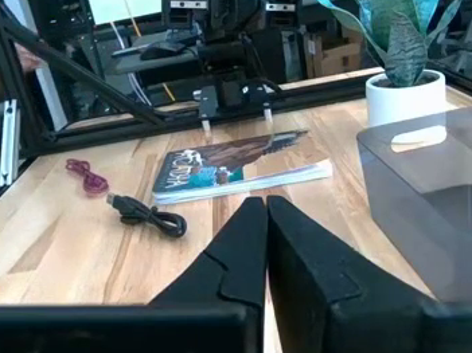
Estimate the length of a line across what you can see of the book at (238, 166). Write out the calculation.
Real size ≈ 22.2 cm
Opposite edges: (155, 181), (324, 151)
Size in pixels = sqrt((324 - 155)^2 + (181 - 151)^2) = 172 px
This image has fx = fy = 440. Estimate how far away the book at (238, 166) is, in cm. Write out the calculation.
Distance = focal length * real size / size in pixels = 440 * 22.2 / 172 = 56.8 cm
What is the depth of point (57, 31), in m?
3.540
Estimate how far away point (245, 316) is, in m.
0.035
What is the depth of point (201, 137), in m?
0.704
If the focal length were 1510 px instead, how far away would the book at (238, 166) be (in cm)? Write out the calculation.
Distance = focal length * real size / size in pixels = 1510 * 22.2 / 172 = 194.9 cm
